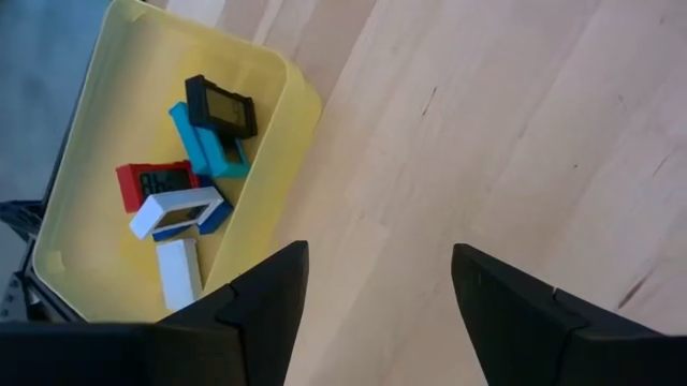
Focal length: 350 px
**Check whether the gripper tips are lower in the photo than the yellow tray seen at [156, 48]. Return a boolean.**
True.

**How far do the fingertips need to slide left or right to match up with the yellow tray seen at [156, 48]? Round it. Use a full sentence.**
Relative to the jaws, the side-to-side position of the yellow tray seen at [156, 48] is 0.19 meters left.

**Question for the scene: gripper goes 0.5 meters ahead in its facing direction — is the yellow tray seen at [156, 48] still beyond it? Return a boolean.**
False

